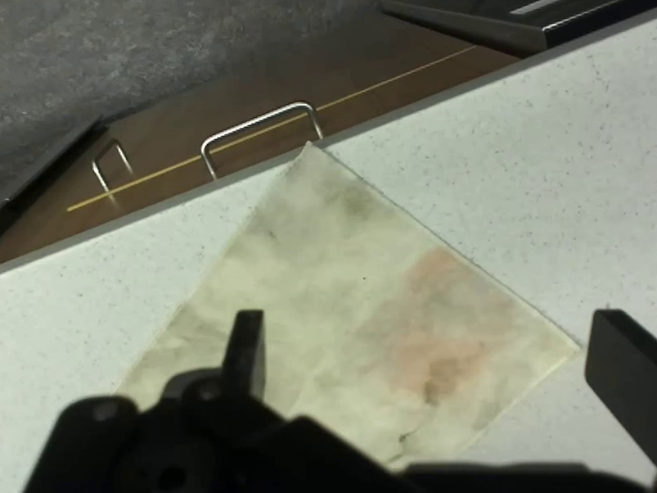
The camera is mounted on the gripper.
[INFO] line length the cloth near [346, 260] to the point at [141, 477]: 13.9 inches.
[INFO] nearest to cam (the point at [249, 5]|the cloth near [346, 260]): The cloth near [346, 260].
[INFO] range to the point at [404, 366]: 19.8 inches.
